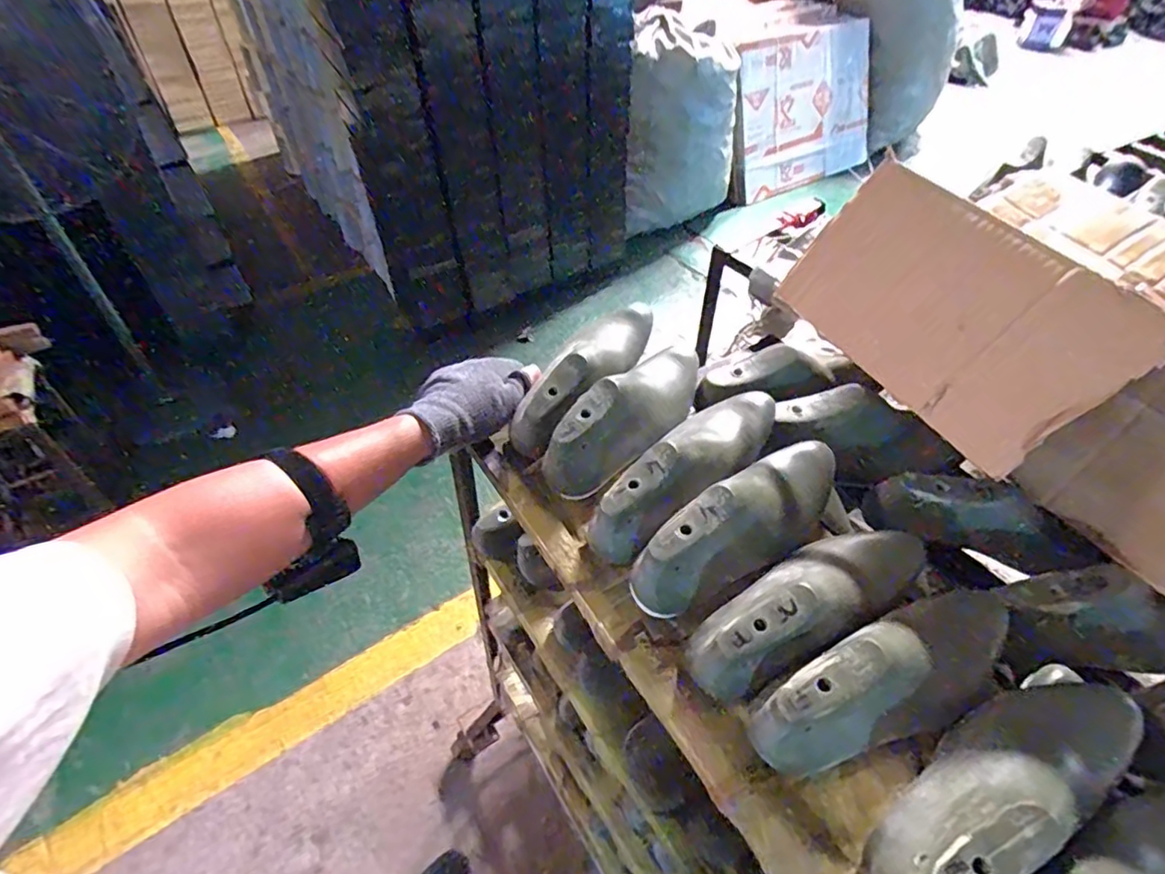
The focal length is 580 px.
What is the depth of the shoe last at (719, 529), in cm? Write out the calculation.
Edges: (629, 588), (835, 470)
Real size: about 19.5 cm
Size in the image = sqrt((835 - 629)^2 + (588 - 470)^2) = 237 px
Depth = focal length * real size / size in the image = 580 * 19.5 / 237 = 47.7 cm
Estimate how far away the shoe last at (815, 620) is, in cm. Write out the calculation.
Edges: (691, 679), (915, 537)
Real size: about 20.5 cm
Size in the image = sqrt((915 - 691)^2 + (679 - 537)^2) = 265 px
Depth = focal length * real size / size in the image = 580 * 20.5 / 265 = 44.9 cm
